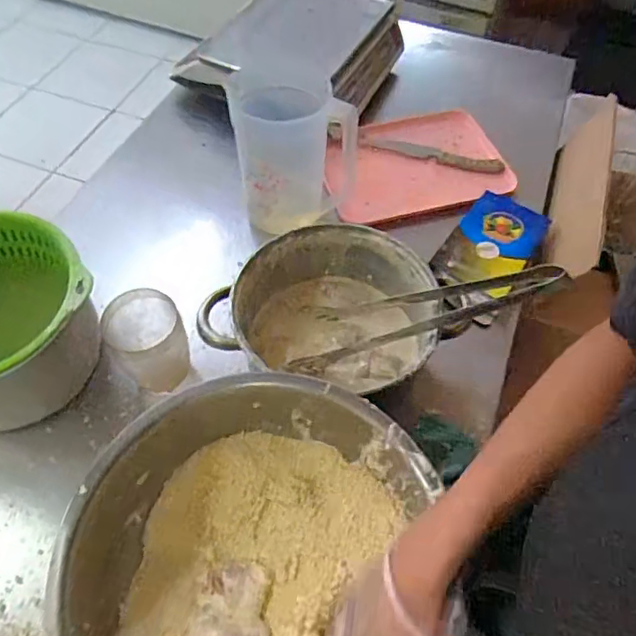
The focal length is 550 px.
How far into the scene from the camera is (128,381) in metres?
0.686

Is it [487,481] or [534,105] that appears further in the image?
[534,105]

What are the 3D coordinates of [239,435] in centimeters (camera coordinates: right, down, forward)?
(-8.6, 12.9, 60.6)

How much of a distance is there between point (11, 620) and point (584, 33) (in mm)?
1614

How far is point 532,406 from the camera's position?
16.95 inches

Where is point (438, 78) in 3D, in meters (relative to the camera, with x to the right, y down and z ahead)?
(0.253, -0.506, 1.157)

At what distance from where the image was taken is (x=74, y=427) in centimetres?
67.2

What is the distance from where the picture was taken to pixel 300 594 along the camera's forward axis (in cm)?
52.0

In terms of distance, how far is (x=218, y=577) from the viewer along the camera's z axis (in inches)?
21.15

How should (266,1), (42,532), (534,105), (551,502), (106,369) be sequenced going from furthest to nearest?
(534,105)
(266,1)
(106,369)
(42,532)
(551,502)

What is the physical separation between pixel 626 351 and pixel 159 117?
86.9 cm

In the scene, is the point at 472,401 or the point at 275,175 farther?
the point at 472,401

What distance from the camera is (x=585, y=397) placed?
1.301ft

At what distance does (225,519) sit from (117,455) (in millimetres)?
143

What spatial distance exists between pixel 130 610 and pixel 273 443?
20.5 cm

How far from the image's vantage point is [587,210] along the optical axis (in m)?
0.893

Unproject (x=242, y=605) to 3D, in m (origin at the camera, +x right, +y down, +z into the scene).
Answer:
(-0.070, 0.267, 0.520)

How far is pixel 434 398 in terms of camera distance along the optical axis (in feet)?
2.640

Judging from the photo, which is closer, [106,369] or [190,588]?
[190,588]

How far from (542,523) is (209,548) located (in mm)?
321

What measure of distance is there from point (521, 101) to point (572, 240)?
50.1cm

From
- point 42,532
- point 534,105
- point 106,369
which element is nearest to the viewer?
point 42,532

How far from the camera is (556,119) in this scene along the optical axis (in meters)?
1.217
